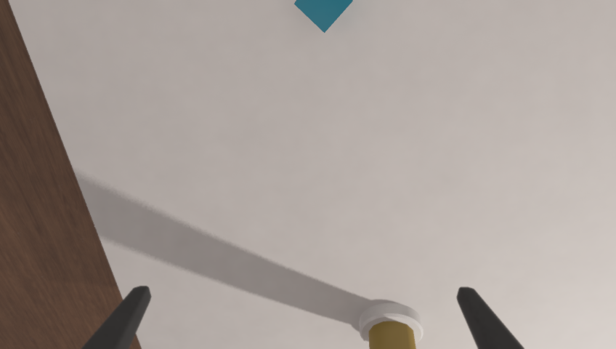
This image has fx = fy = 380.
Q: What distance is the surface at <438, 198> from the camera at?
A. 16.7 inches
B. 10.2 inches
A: A
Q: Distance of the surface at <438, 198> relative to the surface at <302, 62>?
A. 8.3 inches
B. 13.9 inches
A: A
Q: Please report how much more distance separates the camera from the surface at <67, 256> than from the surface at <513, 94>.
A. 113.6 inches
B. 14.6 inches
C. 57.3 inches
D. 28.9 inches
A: C
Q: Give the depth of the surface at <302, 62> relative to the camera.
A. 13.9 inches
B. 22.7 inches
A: A
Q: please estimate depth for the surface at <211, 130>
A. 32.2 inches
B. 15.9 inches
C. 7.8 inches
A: B
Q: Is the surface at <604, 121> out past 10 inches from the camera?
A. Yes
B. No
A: A
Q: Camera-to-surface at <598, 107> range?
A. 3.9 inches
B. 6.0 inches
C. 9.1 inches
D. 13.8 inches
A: D
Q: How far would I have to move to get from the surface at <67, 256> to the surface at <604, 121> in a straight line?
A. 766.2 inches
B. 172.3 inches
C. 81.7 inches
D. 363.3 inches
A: C
